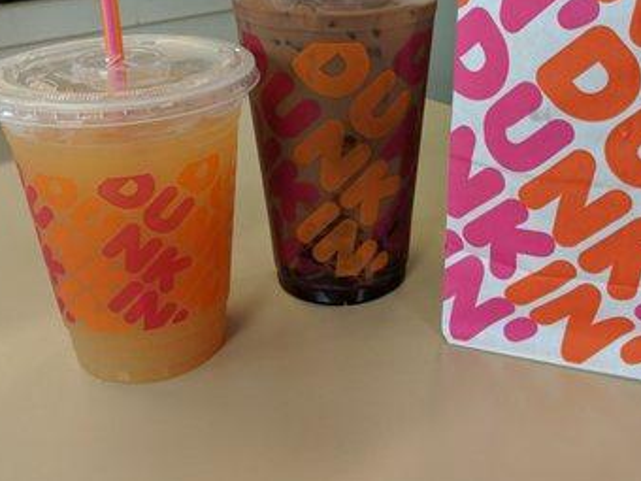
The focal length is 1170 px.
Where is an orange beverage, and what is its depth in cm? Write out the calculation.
Position in the image: (129, 191)
Endpoints: (95, 44), (159, 376)
Span in the image = sqrt((159 - 95)^2 + (376 - 44)^2) = 338 px
Physical span: about 12.3 cm
Depth = focal length * physical span / span in the image = 1170 * 12.3 / 338 = 42.6 cm
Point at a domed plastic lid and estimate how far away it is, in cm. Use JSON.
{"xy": [95, 95], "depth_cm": 40.3}
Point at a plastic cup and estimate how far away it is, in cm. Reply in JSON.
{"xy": [338, 104], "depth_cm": 46.5}
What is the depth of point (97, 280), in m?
0.426
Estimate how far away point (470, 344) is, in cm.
47.5
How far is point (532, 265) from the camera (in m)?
0.461
